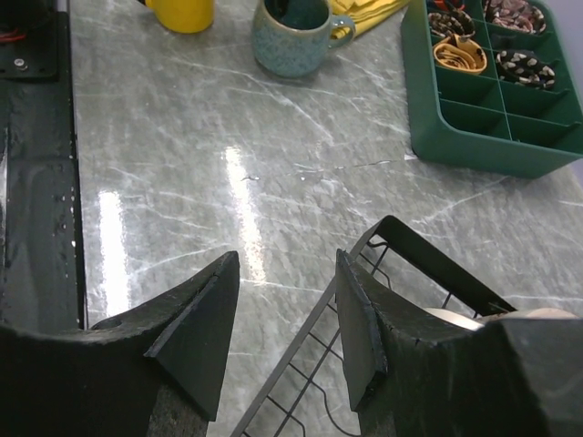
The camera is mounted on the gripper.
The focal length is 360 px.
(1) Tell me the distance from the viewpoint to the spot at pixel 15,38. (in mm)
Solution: 430mm
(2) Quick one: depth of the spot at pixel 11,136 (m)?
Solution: 0.392m
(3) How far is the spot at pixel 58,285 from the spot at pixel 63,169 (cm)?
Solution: 13.0cm
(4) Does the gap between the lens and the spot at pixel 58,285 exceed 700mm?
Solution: Nope
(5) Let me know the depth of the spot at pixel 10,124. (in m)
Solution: 0.397m
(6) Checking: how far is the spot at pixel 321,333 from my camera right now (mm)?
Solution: 386mm
